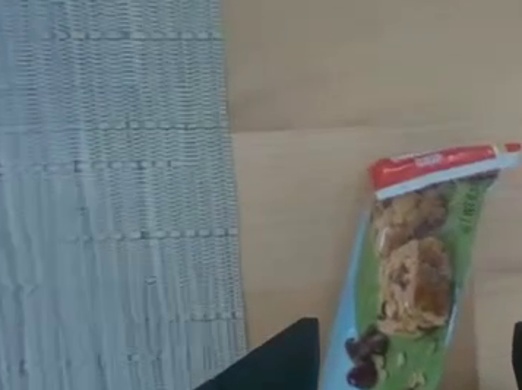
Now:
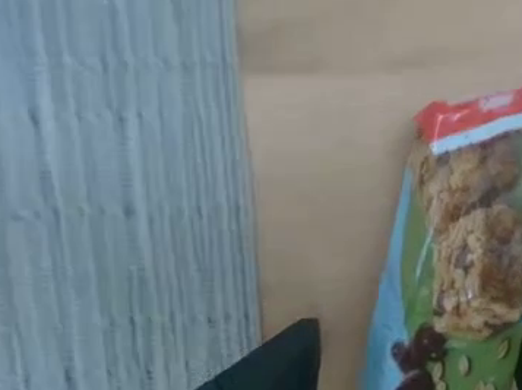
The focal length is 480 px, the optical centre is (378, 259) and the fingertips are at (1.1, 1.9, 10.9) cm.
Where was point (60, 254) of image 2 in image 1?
[93, 269]
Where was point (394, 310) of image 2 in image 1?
[349, 313]
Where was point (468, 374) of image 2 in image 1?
[404, 365]
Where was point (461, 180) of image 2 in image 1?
[401, 218]
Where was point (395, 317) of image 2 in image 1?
[349, 319]
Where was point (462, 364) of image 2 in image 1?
[399, 357]
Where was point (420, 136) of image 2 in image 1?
[371, 183]
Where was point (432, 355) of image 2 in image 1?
[376, 350]
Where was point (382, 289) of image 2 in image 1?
[342, 296]
